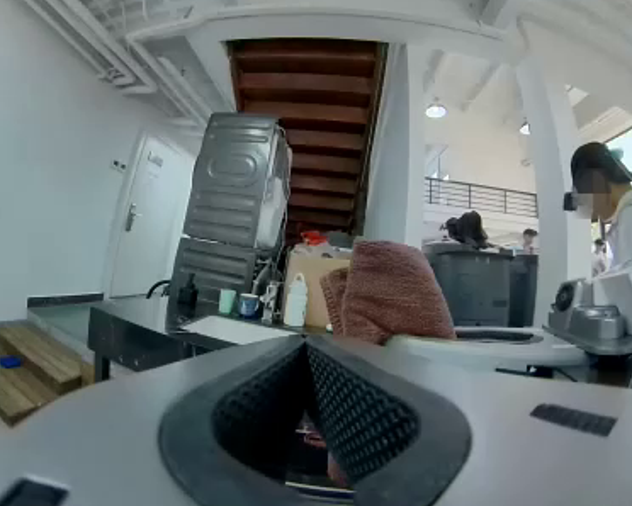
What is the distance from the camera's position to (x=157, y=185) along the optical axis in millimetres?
2866

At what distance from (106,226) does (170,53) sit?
1.922 metres

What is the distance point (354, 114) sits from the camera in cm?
203.0

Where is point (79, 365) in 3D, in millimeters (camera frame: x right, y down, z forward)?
(-1294, 692, 1083)

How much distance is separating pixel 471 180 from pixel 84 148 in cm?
408.9

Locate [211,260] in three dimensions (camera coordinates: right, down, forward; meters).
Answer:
(-0.614, 0.056, 1.453)

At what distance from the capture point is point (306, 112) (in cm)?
206.6

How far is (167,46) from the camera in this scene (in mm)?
1611

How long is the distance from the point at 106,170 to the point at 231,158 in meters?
1.752

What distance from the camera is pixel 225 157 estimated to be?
1.439m

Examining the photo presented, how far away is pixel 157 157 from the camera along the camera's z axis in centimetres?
270.1

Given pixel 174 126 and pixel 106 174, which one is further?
pixel 174 126

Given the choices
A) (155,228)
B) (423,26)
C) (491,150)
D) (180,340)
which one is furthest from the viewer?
(155,228)

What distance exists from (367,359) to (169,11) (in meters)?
2.371

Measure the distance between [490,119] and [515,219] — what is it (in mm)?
1196

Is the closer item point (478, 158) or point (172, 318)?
point (172, 318)

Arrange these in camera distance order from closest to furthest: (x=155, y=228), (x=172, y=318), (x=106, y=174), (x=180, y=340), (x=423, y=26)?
1. (x=180, y=340)
2. (x=172, y=318)
3. (x=423, y=26)
4. (x=106, y=174)
5. (x=155, y=228)

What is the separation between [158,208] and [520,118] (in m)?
4.585

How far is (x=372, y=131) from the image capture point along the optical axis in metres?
2.056

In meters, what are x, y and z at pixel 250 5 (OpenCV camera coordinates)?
(-0.411, -1.588, 1.165)

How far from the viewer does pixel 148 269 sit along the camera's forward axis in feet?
10.301

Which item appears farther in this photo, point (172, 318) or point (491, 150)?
point (491, 150)

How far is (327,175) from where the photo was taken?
2.758 m
